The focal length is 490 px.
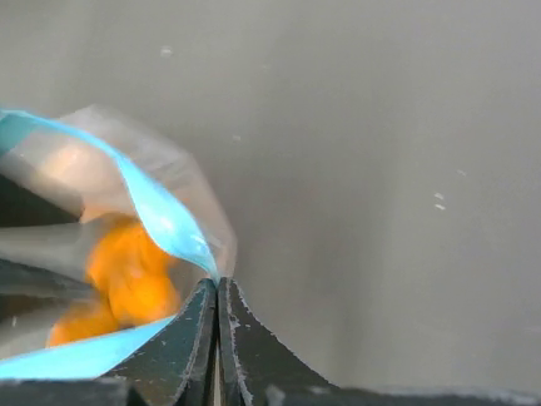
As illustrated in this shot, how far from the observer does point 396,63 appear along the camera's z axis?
0.259 meters

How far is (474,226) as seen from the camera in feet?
0.750

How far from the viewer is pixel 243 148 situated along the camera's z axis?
10.58 inches

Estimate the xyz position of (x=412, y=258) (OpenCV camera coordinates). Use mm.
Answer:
(65, 26, 231)

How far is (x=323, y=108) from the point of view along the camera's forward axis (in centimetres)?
26.3

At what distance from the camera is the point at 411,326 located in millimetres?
224

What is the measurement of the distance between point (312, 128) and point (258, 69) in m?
0.049

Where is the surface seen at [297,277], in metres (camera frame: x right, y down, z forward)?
(0.013, 0.037, 0.243)

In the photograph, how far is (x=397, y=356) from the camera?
22.2 centimetres

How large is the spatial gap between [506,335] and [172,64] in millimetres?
228

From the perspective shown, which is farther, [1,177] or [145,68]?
[145,68]

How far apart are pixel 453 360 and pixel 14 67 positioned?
12.88 inches

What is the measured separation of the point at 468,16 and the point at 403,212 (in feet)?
0.345

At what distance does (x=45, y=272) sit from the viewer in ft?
0.504

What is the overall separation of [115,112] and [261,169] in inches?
4.11

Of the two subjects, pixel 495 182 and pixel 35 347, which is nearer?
pixel 495 182

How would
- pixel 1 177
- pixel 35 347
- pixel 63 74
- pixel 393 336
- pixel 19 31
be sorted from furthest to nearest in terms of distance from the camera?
1. pixel 19 31
2. pixel 63 74
3. pixel 35 347
4. pixel 393 336
5. pixel 1 177

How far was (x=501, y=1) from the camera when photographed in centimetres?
25.3

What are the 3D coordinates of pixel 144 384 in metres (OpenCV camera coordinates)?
(-0.019, 0.028, 0.073)

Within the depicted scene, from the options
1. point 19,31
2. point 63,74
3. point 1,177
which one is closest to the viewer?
point 1,177

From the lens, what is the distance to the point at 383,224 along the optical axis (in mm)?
239

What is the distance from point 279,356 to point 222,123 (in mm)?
202

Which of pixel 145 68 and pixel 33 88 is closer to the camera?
pixel 145 68
